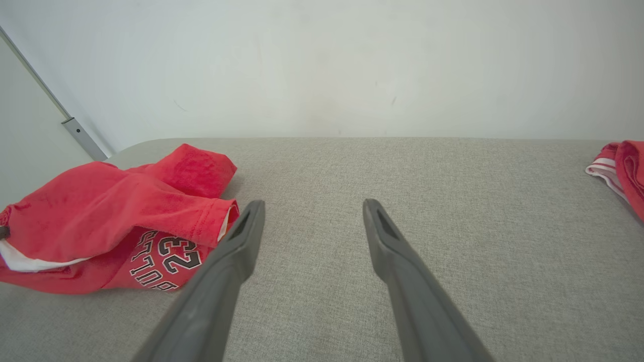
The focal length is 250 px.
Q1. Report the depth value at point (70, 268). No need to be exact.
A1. 20 cm

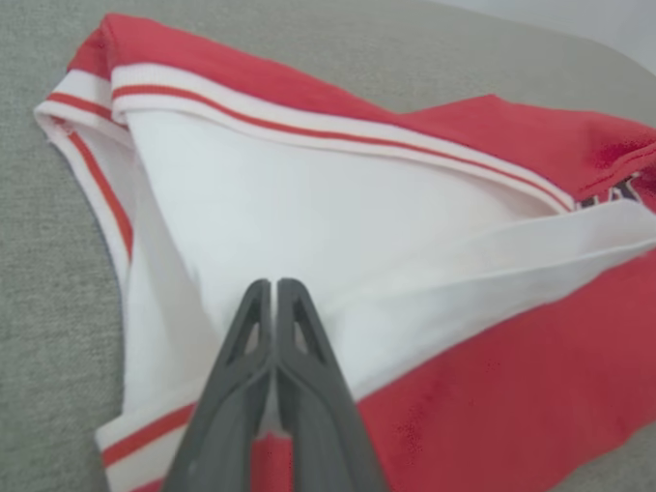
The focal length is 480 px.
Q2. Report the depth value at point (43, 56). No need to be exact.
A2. 15 cm

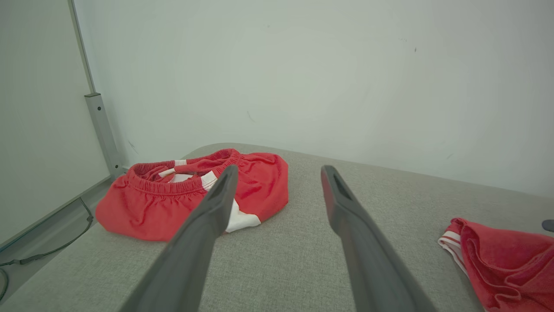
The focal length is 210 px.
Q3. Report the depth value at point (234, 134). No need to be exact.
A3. 62 cm

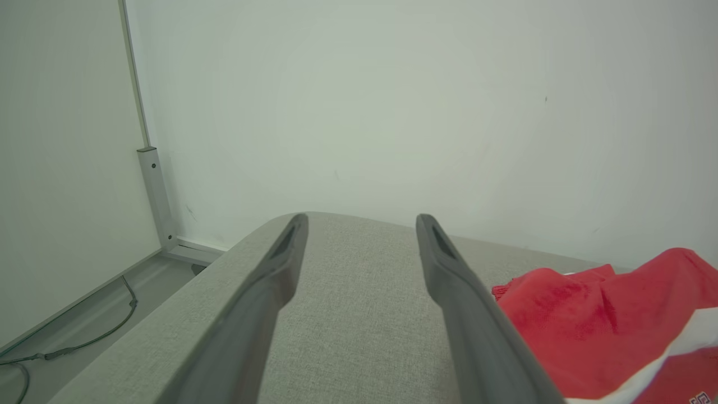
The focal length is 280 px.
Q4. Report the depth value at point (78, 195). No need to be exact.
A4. 53 cm

